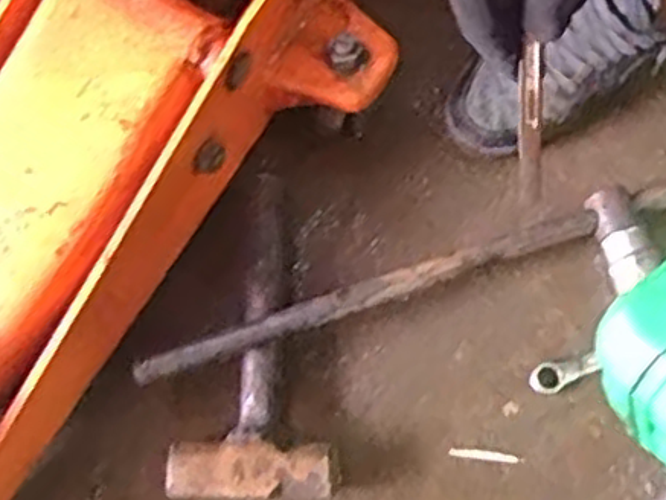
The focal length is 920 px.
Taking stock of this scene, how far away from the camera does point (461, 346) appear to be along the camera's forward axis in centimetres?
74.5

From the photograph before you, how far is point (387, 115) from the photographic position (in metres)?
0.797

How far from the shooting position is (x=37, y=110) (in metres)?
0.699

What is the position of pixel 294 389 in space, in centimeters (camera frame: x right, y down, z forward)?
(-3.0, 11.3, 74.3)

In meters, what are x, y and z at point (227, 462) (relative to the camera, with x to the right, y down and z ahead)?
(-0.079, 0.162, 0.700)

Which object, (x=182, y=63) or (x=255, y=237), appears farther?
(x=255, y=237)

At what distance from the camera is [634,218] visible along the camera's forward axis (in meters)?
0.726

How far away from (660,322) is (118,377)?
1.921ft

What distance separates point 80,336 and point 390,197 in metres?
0.276

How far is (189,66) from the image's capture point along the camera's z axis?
0.677m

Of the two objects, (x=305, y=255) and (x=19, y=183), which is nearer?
(x=19, y=183)

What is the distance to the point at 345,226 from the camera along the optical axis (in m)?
0.781

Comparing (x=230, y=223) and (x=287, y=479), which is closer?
(x=287, y=479)

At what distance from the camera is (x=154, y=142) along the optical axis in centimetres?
67.9

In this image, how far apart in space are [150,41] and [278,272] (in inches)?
7.98

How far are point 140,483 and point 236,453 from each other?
0.115m

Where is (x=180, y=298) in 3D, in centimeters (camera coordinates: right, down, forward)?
(-12.7, 4.1, 78.2)

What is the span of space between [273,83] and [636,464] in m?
0.416

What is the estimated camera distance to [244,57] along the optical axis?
68.5 cm

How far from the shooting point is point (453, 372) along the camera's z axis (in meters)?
0.741

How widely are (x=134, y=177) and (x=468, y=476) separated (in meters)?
0.345
